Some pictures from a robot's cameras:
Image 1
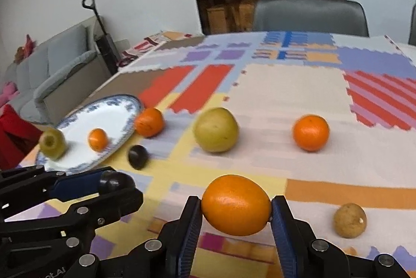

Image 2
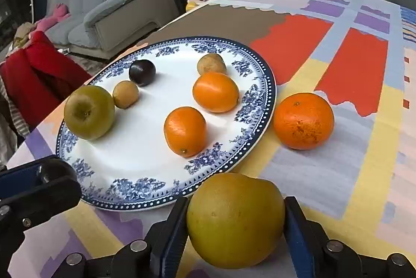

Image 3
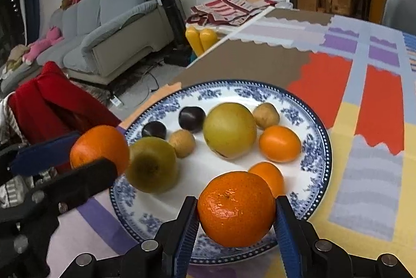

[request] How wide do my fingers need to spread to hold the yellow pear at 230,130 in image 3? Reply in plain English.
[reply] The yellow pear at 230,130 in image 3 measures 4.6 centimeters across.
